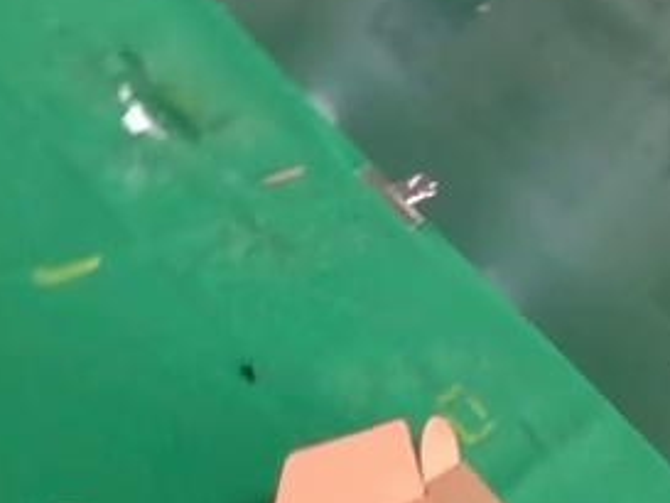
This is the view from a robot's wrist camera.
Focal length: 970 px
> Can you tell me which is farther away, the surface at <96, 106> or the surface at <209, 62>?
the surface at <209, 62>
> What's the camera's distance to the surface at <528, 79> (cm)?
317.9 centimetres
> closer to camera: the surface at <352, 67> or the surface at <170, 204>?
the surface at <170, 204>
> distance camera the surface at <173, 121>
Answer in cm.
76.5 centimetres
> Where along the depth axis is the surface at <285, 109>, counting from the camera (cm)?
87.1 centimetres
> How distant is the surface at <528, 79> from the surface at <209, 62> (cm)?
247.2 centimetres
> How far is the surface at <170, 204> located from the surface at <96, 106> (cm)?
10.8 centimetres
